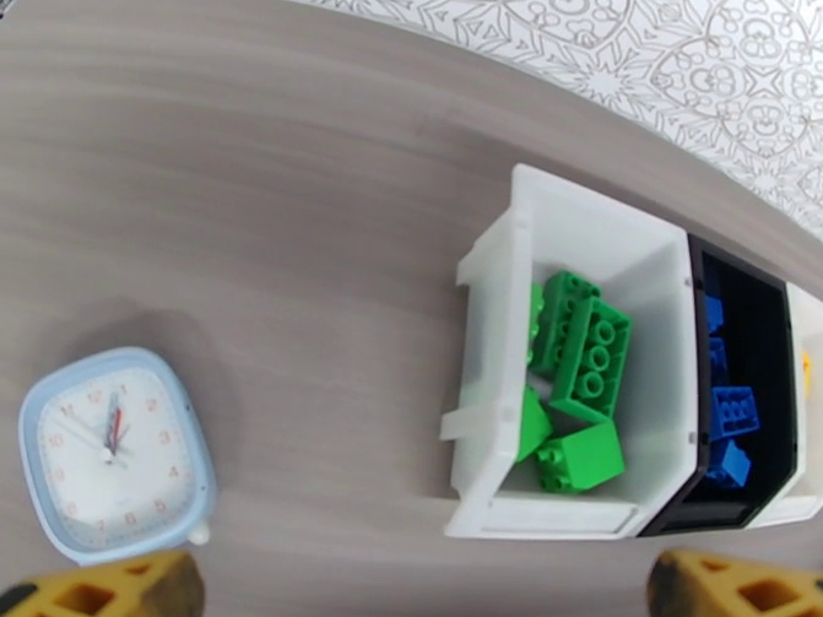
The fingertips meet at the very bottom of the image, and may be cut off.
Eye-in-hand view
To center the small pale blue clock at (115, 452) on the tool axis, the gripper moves 13.5cm to the left and 5.0cm down.
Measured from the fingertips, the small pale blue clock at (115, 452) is 17.1cm away.
